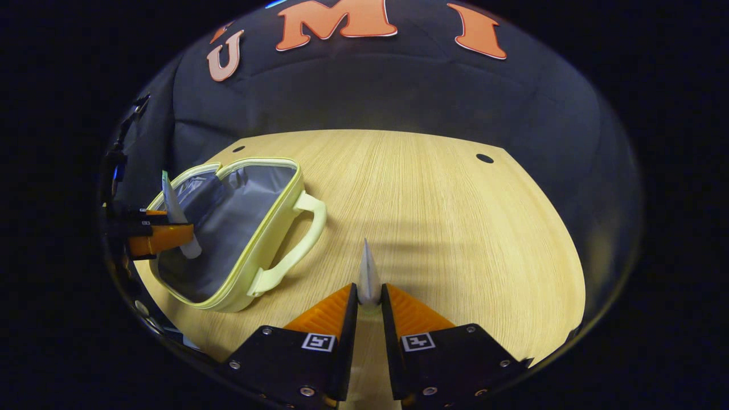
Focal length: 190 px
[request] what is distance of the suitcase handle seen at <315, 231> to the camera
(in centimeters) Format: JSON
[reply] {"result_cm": 18.5}
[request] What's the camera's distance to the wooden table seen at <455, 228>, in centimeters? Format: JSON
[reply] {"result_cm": 26.3}
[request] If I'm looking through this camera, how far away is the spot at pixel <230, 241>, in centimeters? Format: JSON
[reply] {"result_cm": 23.6}
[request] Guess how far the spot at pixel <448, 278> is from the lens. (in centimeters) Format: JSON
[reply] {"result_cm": 20.4}
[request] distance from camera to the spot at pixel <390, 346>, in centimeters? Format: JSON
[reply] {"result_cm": 6.2}
